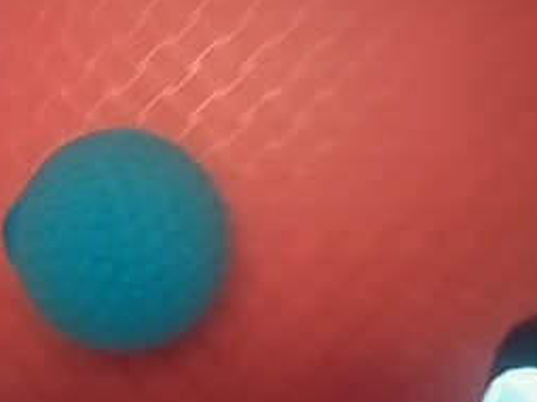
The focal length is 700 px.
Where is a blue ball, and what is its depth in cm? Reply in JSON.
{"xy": [117, 235], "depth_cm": 12.2}
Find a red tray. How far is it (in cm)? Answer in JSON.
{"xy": [483, 13], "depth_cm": 16.2}
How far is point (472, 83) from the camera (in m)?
0.160
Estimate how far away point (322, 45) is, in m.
0.161
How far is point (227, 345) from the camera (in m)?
0.155
